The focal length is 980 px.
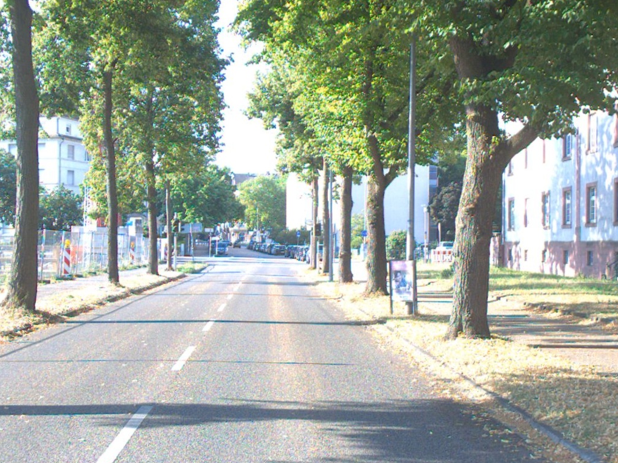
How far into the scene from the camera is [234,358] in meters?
14.2

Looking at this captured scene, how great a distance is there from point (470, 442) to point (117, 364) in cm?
690

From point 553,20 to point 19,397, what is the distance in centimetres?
864

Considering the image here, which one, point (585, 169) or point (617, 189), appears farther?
point (585, 169)

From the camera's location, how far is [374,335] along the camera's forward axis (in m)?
18.9

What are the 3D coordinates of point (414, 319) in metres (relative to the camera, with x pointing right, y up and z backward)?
(2.33, -1.85, -21.71)

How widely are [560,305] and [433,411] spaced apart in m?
15.1

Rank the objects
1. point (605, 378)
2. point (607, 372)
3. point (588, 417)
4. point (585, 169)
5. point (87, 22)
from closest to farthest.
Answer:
point (588, 417)
point (605, 378)
point (607, 372)
point (87, 22)
point (585, 169)

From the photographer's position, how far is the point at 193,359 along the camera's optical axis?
14128 millimetres

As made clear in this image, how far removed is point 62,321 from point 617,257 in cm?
2877

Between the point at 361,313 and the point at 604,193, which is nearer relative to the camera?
the point at 361,313

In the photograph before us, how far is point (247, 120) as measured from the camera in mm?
53701

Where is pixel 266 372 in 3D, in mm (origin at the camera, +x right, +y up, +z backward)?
(-556, -1739, -12679)

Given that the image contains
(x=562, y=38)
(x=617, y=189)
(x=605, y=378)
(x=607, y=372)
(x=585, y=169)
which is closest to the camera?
(x=605, y=378)

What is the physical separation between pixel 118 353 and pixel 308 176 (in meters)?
47.5

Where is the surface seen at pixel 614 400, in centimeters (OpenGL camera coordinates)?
(296, -156, -952)

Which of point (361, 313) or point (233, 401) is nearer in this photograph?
point (233, 401)

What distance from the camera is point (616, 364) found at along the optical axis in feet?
42.1

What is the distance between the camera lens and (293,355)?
48.7 feet

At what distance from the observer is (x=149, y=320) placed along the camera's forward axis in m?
22.6

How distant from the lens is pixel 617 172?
43.4 m

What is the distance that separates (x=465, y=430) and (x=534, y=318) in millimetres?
13960

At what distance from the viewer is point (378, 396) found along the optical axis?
10586 mm
